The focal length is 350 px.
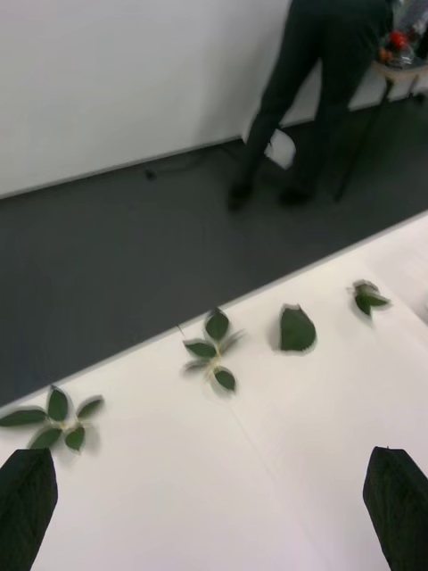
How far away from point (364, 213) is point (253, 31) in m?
1.156

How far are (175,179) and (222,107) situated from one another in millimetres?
511

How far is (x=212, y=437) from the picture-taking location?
1.686 ft

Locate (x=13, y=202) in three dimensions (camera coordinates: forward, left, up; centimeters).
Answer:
(183.1, 104.6, 44.2)

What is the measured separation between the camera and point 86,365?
1.340 m

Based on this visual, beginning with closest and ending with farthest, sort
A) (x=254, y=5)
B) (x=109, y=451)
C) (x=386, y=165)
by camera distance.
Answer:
1. (x=109, y=451)
2. (x=254, y=5)
3. (x=386, y=165)

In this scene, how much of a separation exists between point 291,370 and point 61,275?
1.296 meters

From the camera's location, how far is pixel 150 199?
1947 millimetres

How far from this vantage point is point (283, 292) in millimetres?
692

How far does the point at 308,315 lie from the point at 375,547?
14.07 inches

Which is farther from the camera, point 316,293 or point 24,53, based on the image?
point 24,53

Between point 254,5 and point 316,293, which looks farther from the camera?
point 254,5

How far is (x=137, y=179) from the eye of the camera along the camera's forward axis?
6.695 ft

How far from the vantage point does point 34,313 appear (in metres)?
1.445

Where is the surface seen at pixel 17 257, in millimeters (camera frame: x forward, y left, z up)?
(1612, 903, 131)

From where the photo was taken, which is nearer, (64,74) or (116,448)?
(116,448)

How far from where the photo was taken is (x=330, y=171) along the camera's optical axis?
2270 mm

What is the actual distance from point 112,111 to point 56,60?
33.9 centimetres

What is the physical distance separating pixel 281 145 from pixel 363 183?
580mm

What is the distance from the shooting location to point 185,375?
569 millimetres

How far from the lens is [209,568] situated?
16.54 inches

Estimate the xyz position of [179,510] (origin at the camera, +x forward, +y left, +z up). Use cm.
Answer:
(45.4, 4.2, -29.5)

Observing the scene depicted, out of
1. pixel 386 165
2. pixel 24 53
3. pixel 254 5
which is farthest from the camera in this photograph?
pixel 386 165
